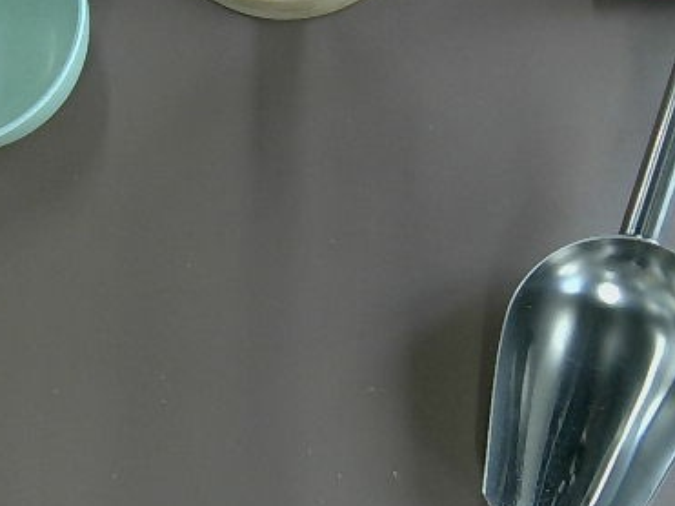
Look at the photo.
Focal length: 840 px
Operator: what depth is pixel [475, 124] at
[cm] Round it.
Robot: Roughly 44 centimeters.
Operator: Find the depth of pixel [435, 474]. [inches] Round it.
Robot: Roughly 16 inches.
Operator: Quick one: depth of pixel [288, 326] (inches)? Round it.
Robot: Roughly 17 inches.
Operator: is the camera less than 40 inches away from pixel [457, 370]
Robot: Yes.
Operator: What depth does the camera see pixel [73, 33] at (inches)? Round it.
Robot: Roughly 16 inches.
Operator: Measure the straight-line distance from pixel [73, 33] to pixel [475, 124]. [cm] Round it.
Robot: Roughly 21 centimeters.
